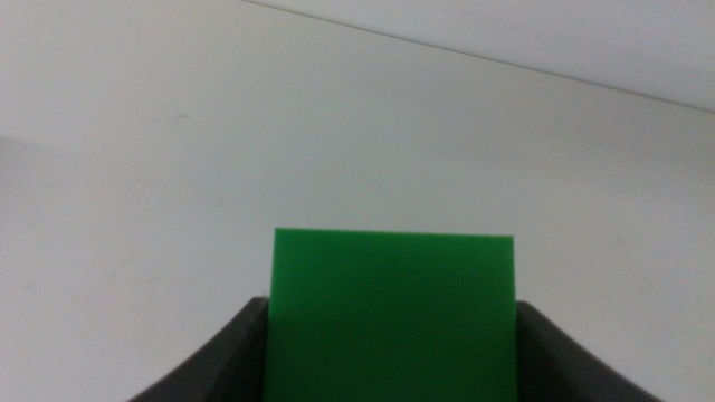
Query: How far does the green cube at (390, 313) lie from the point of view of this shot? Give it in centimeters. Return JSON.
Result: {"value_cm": 10.2}
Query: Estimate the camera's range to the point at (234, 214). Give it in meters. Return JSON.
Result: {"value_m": 0.361}
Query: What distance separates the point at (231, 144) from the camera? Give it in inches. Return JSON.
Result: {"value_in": 15.1}
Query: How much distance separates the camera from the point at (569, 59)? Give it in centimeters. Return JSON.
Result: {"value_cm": 41.7}
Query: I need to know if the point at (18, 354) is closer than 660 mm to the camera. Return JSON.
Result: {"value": true}
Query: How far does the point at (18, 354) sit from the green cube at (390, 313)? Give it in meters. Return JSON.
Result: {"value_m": 0.308}
